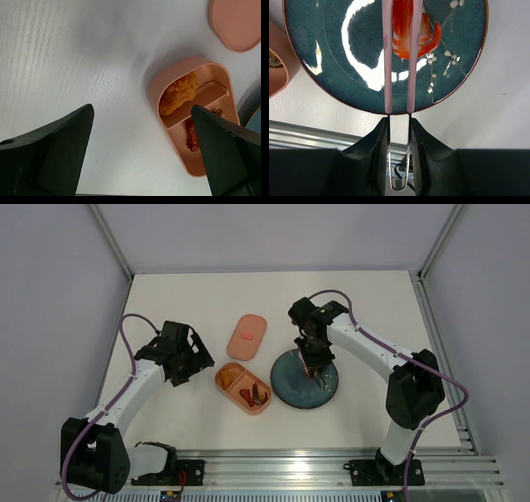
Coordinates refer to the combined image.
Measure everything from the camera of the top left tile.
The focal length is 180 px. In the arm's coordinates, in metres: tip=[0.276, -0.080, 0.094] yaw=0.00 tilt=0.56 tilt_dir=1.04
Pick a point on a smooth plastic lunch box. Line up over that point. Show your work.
Smooth plastic lunch box: pixel (182, 63)
Spot straight below the gripper: (123, 76)
Gap right in the image ≈ 0.071 m
Gap up in the image ≈ 0.016 m
Image right, in the arm's axes = (cos(yaw), sin(yaw)) = (cos(0.00), sin(0.00)) = (1.000, 0.000)
Image up, in the arm's axes = (-sin(yaw), cos(yaw)) = (0.000, 1.000)
Move = gap right * image right + gap up * image up = 0.071 * (1.000, 0.000) + 0.016 * (0.000, 1.000) = (0.071, 0.016) m
Goal = tip + move = (0.276, -0.080) + (0.071, 0.016) = (0.347, -0.064) m
Length of the move = sqrt(0.071^2 + 0.016^2) = 0.073 m
Lined up already (within 0.02 m)? 0.073 >= 0.02, so no
